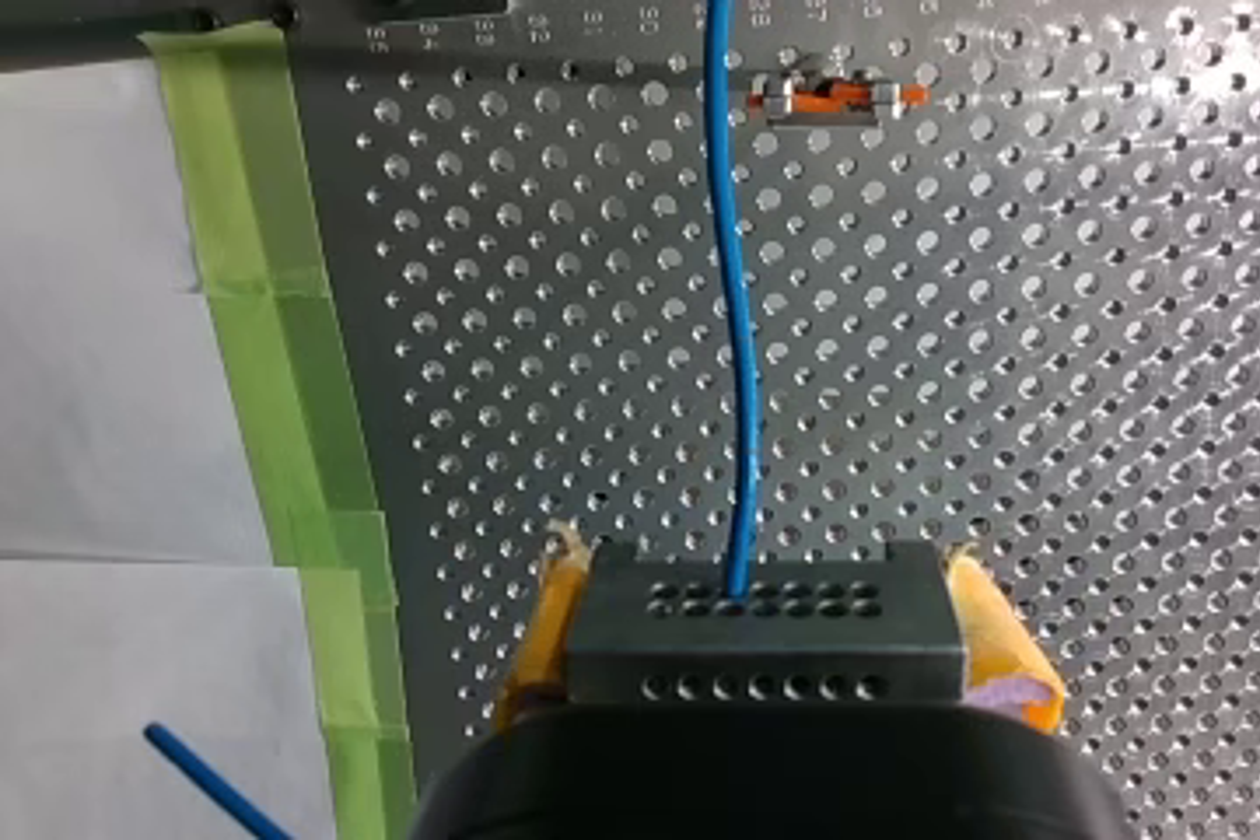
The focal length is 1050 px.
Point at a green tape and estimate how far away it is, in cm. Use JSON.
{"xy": [225, 68], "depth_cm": 39.0}
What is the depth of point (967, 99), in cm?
38.6
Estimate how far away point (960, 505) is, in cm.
44.4
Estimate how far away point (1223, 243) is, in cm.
40.3
